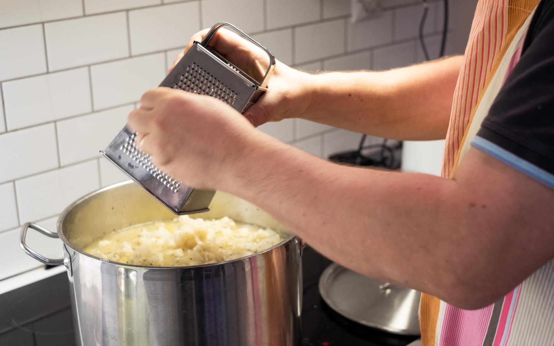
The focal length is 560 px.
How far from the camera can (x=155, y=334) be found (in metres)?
0.58

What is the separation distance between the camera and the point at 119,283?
0.58 m

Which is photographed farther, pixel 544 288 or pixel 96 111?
pixel 96 111

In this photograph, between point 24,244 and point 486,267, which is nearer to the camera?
point 486,267

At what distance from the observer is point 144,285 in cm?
57

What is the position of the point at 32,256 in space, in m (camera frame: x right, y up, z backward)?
(-0.31, -0.11, -0.72)

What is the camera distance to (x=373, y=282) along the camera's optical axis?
1.03 meters

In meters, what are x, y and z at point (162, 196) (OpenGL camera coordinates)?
(-0.13, -0.03, -0.63)

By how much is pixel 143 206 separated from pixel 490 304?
0.56 metres

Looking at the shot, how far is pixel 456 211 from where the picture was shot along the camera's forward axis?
17.6 inches

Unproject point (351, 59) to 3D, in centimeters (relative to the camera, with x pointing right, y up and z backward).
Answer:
(18, 28, -140)

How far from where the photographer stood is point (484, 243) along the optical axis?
439 mm

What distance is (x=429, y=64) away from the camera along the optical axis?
892mm

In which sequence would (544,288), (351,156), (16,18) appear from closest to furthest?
(544,288), (16,18), (351,156)

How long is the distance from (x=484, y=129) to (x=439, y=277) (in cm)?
13

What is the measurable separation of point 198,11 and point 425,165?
0.60 metres

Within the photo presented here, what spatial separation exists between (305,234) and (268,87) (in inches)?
11.8

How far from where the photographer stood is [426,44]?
156 cm

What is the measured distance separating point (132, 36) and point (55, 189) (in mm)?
309

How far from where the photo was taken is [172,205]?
2.07 ft

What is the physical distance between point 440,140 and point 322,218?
0.82 m

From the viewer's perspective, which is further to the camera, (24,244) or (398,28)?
(398,28)

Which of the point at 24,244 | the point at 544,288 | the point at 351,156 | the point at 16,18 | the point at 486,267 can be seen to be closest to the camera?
the point at 486,267
